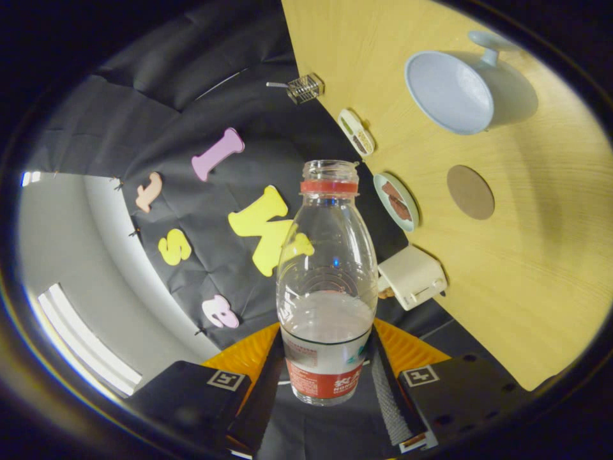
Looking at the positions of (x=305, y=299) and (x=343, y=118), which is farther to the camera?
(x=343, y=118)

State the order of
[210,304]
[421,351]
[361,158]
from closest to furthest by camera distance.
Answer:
[421,351]
[361,158]
[210,304]

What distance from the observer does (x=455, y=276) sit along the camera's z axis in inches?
15.71

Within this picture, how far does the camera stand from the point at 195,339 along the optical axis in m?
1.453

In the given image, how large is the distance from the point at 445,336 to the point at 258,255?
91.6cm

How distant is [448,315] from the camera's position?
712 millimetres

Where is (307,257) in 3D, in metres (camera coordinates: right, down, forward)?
(0.000, 0.015, 0.099)

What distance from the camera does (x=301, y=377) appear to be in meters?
0.104

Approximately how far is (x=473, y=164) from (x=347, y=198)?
223 millimetres

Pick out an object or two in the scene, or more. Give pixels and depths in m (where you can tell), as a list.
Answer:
- uncapped bottle (327, 280): 0.097 m
- table (521, 306)
- cup (451, 91)

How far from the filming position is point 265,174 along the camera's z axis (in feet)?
2.567

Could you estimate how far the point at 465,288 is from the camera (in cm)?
36.6

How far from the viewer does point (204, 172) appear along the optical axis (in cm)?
83.6

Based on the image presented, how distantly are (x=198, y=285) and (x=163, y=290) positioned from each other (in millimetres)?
746

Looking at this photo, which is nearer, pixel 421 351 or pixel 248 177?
pixel 421 351

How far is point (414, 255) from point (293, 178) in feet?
1.709

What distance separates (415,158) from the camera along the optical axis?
336mm

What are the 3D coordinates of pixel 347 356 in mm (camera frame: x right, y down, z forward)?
(22, 83, 97)
